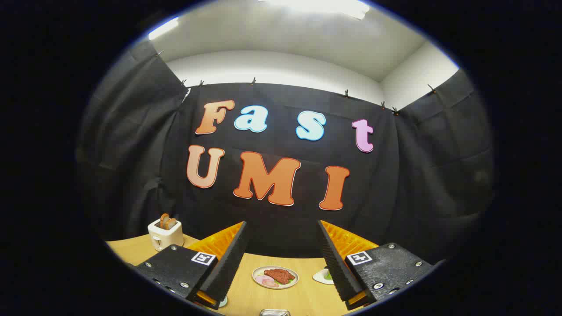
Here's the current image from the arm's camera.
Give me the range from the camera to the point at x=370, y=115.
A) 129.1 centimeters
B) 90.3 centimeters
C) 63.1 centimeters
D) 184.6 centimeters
B
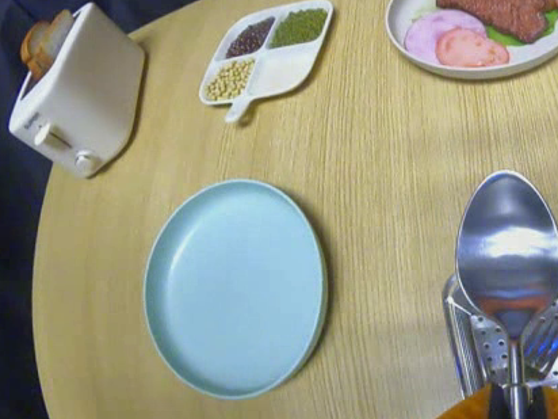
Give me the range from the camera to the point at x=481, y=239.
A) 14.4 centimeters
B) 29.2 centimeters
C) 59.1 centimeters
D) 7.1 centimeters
A
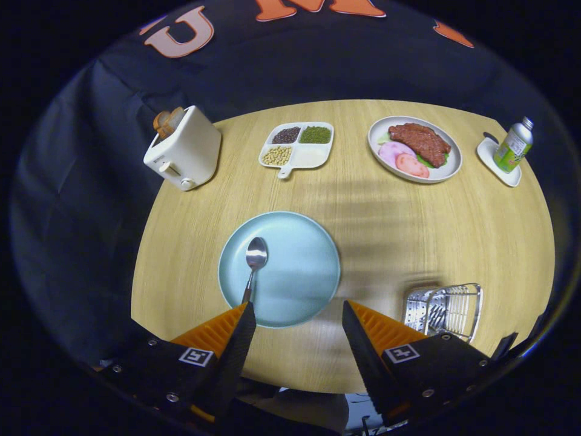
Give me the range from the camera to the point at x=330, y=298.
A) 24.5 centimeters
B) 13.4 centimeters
A
